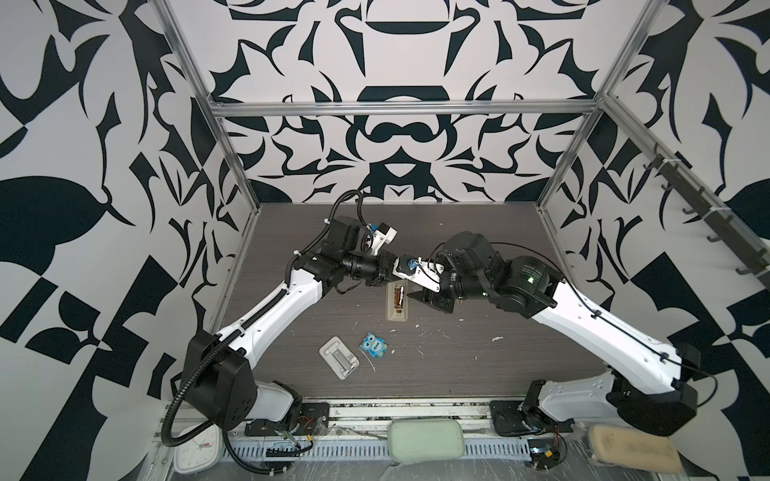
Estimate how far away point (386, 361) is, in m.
0.848
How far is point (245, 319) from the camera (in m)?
0.463
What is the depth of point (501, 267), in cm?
49.0
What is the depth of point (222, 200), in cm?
105.8
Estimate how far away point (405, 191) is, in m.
1.232
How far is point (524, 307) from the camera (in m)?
0.435
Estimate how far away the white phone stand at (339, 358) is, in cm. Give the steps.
Opposite edges: (324, 343), (354, 373)
Physical size ≈ 11.5 cm
Size in pixels = √((354 − 324)² + (373 − 343)²) = 42 px
Focal length ≈ 300 px
Depth = focal length × physical size ÷ size in pixels = 300 × 11.5 ÷ 42 = 82.1 cm
